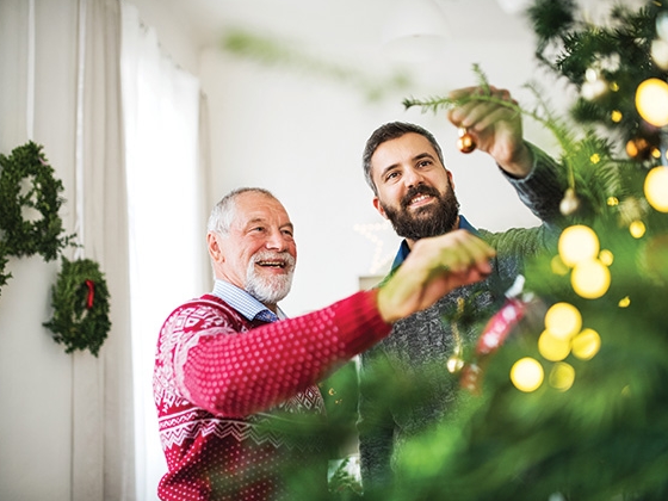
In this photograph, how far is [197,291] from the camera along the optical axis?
3982mm

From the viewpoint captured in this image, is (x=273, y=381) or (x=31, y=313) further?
(x=31, y=313)

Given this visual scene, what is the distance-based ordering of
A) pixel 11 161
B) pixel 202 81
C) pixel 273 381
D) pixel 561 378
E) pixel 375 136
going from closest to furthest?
pixel 561 378
pixel 273 381
pixel 375 136
pixel 11 161
pixel 202 81

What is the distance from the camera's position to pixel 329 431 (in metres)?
0.34

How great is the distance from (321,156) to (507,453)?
14.3 feet

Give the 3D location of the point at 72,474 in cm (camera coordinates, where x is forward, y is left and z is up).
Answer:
(281, 100, -86)

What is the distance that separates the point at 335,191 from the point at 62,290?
217cm

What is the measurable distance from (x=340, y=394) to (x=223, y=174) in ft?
14.3

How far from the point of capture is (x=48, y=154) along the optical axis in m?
2.86

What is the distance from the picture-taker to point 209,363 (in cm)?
76

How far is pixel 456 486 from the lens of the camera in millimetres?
261

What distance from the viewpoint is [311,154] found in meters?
4.57

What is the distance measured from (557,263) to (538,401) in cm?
7

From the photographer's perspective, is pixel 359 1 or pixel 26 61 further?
pixel 359 1

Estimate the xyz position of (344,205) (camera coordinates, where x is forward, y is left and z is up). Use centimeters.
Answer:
(459, -6, 28)

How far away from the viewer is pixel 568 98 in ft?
1.55

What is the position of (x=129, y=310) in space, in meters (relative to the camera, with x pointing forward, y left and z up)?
(3.31, 0.93, -0.27)

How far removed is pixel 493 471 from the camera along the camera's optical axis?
10.3 inches

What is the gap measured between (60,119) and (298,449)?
2881 mm

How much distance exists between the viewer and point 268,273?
1.46 m

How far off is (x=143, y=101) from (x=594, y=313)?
3606 mm

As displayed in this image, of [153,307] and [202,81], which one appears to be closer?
[153,307]

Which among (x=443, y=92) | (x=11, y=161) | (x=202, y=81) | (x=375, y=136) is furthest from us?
(x=202, y=81)
